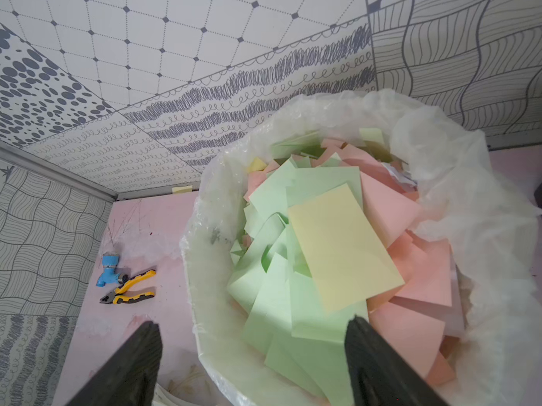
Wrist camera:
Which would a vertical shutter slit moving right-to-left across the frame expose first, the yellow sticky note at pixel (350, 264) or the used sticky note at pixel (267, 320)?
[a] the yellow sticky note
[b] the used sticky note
a

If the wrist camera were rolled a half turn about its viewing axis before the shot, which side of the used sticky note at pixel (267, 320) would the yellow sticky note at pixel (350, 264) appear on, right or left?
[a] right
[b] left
b

